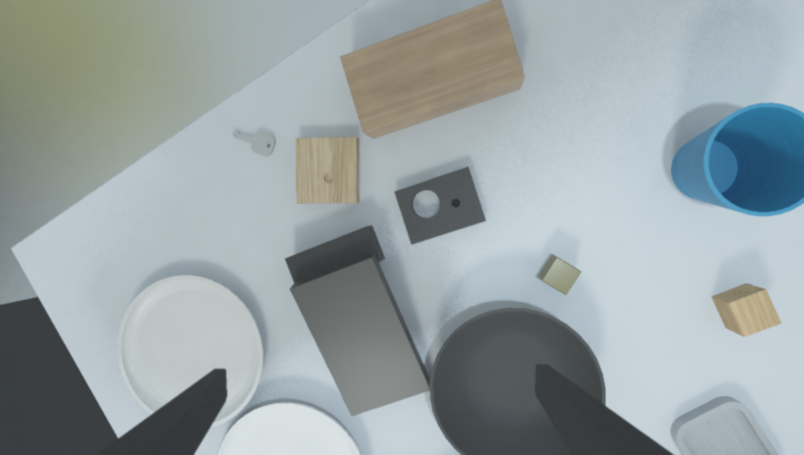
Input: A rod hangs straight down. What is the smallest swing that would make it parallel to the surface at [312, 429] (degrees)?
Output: 90
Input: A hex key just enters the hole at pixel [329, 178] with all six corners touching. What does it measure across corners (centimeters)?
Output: 1.0
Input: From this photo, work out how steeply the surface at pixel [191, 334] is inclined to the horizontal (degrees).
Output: 0
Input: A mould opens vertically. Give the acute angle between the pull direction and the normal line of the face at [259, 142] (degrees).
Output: 0
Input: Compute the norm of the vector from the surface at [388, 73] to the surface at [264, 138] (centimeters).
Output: 14.5
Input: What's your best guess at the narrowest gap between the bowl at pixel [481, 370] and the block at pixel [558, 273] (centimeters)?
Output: 2.5
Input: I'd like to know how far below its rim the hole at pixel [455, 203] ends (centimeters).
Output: 0.8
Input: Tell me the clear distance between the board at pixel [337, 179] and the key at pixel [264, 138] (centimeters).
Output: 2.4
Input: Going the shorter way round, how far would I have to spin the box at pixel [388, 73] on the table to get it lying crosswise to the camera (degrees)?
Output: 17
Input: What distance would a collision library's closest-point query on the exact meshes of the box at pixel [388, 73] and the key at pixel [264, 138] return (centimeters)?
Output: 9.3
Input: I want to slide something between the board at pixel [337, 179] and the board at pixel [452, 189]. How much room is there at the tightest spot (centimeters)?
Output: 3.6
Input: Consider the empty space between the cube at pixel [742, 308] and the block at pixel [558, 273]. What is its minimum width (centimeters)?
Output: 11.7
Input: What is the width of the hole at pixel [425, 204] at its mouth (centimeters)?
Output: 2.6
